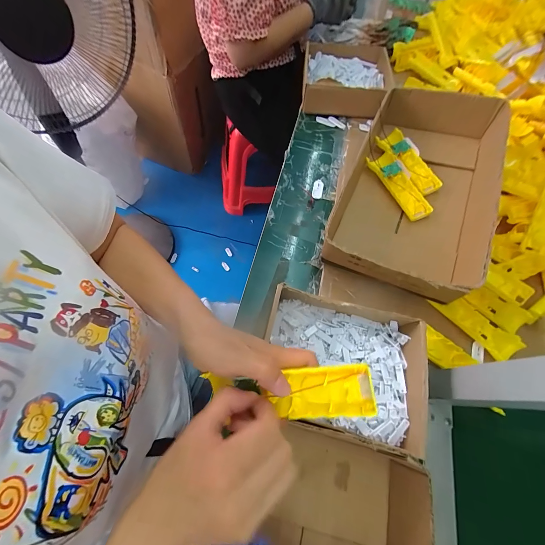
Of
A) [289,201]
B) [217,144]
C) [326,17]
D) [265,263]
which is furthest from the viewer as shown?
[217,144]

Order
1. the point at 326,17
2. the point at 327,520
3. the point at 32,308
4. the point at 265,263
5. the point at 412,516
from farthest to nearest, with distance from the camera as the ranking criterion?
1. the point at 326,17
2. the point at 265,263
3. the point at 327,520
4. the point at 412,516
5. the point at 32,308

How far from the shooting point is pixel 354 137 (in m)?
0.63

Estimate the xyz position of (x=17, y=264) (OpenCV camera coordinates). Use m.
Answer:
(-0.171, -0.005, 0.177)

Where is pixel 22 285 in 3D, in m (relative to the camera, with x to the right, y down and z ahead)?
(-0.170, 0.009, 0.179)

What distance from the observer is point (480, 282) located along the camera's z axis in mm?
347

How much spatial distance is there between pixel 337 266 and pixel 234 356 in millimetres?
294

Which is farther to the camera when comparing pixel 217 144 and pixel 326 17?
pixel 217 144

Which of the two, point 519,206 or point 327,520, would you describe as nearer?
point 327,520

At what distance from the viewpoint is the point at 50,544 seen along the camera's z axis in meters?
0.18

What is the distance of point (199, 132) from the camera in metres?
1.41

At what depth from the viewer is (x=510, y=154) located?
529 millimetres

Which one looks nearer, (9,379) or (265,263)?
(9,379)

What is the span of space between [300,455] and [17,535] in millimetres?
275

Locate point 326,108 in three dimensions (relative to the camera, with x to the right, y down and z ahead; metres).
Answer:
(0.135, -0.406, 0.650)

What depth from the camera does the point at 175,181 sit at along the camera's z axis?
161.7cm

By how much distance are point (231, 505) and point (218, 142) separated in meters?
1.50

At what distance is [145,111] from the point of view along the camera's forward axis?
120.3 cm

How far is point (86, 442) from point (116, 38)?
2.493 ft

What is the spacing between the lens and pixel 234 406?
0.22 m

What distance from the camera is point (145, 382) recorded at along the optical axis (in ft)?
0.92

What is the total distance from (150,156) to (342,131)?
1217mm

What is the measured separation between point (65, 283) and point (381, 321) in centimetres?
38.4
